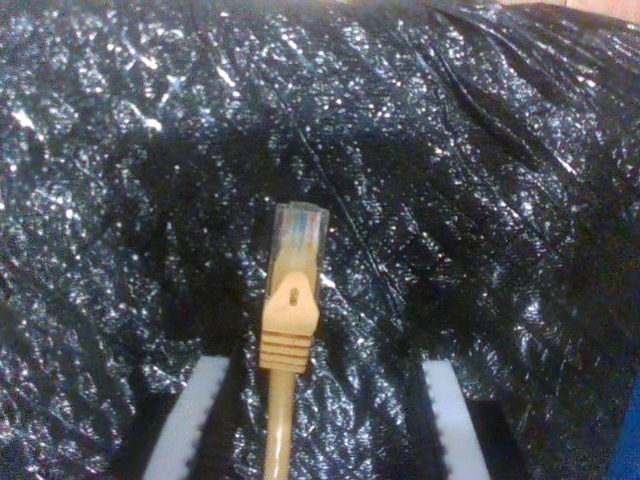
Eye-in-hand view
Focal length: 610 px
- the black mat @ (x=480, y=201) distance to camera: 5.5 inches
- the spot at pixel (x=497, y=330) z distance from camera: 6.0 inches
- lens-to-spot at pixel (x=319, y=135) distance: 5.2 inches
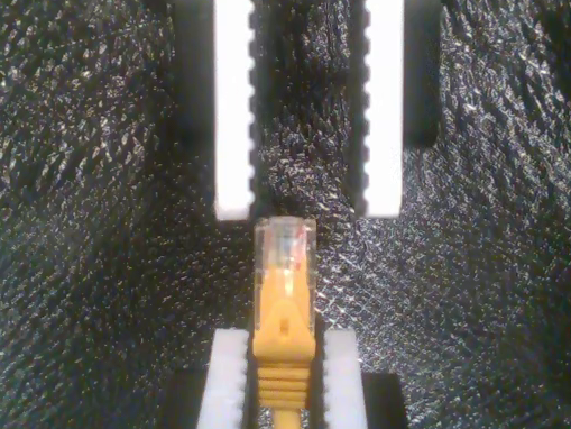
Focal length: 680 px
- the spot at pixel (x=374, y=226) distance to camera: 16.8 inches
- the spot at pixel (x=21, y=233) z distance from camera: 16.5 inches
- lens-to-spot at pixel (x=163, y=102) distance: 16.7 inches
